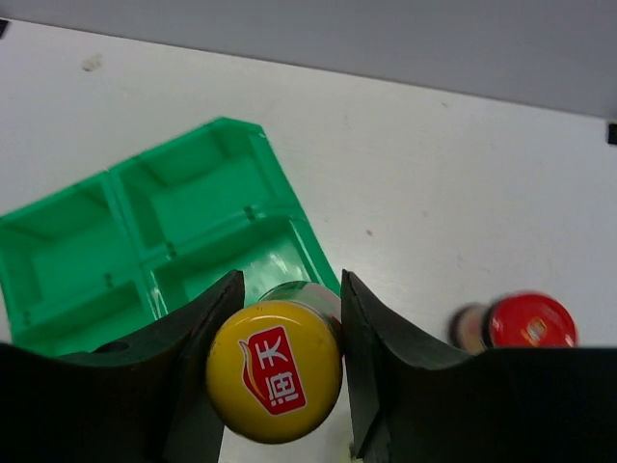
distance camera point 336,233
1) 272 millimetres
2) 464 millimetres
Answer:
2
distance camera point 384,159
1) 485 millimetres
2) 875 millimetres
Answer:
1
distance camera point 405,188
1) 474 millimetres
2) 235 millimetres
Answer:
1
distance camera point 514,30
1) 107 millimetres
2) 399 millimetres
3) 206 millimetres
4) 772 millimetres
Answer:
2
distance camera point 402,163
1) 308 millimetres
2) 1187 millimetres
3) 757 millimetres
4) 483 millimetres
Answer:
4
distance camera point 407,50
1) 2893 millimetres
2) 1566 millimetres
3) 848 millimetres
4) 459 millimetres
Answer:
4
